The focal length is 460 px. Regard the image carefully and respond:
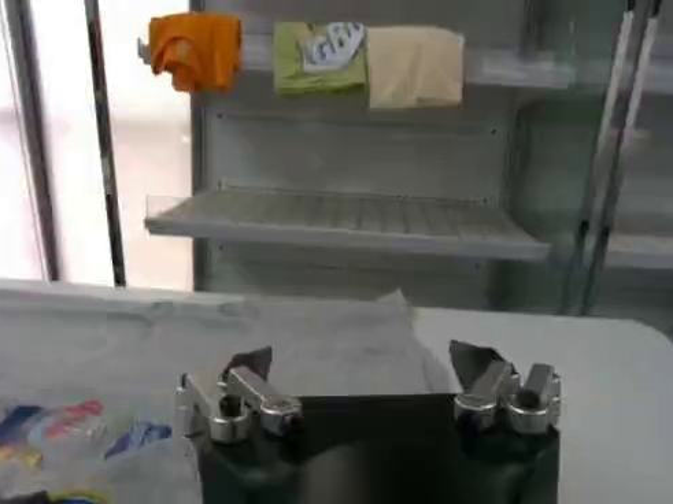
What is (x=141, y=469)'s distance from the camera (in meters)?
0.258

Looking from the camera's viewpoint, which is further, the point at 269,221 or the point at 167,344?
the point at 269,221

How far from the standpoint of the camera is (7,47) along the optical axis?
1.586 meters

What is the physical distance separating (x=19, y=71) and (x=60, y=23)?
0.223 m

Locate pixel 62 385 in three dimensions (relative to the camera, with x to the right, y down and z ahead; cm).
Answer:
(-19.9, 9.7, 33.2)

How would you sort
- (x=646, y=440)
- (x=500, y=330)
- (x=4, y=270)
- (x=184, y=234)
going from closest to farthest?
(x=646, y=440), (x=500, y=330), (x=184, y=234), (x=4, y=270)

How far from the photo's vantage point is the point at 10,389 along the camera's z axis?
0.325 metres

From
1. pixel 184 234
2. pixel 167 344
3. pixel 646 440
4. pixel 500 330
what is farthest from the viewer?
pixel 184 234

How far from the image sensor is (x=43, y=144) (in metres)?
1.666

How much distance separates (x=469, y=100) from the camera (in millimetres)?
1256

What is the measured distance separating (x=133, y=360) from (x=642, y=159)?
139.3 centimetres

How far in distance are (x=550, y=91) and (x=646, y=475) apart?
38.11 inches

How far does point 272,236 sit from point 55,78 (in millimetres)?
1157

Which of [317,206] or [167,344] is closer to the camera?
[167,344]

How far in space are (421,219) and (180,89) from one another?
618 millimetres

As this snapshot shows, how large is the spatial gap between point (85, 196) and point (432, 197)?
1.259 m

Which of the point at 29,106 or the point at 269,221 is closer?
the point at 269,221

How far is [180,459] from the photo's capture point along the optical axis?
26.6 cm

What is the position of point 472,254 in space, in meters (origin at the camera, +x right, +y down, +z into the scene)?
(0.300, 0.005, 0.993)

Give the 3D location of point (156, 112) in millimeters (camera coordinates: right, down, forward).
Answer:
(-608, -471, 1567)

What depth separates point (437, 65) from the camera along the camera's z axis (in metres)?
0.900

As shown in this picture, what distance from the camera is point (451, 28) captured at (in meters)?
1.240

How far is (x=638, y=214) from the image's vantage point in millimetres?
1276
